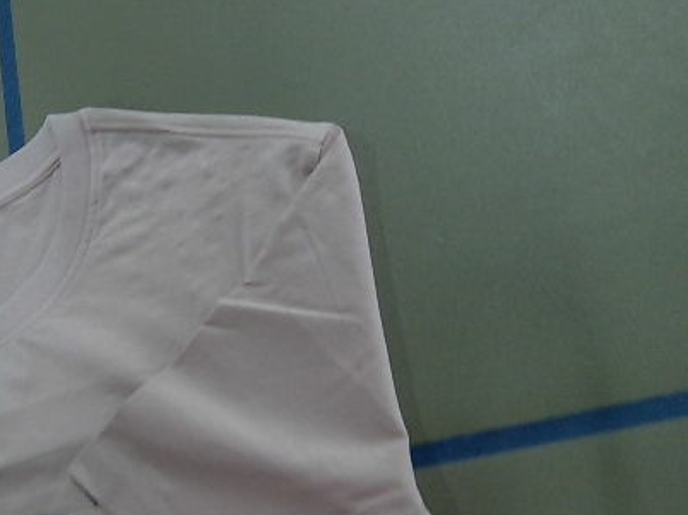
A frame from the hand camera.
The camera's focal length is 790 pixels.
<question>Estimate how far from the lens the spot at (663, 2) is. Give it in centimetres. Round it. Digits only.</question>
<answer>36</answer>
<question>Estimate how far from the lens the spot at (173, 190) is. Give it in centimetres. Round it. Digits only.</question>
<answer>39</answer>
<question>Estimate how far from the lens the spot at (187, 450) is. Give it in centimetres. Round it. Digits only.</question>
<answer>36</answer>
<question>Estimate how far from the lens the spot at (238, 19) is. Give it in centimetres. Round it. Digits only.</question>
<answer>40</answer>
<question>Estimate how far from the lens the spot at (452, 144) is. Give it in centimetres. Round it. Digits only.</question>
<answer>36</answer>
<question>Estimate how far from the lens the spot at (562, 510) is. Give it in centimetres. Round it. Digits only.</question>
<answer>32</answer>
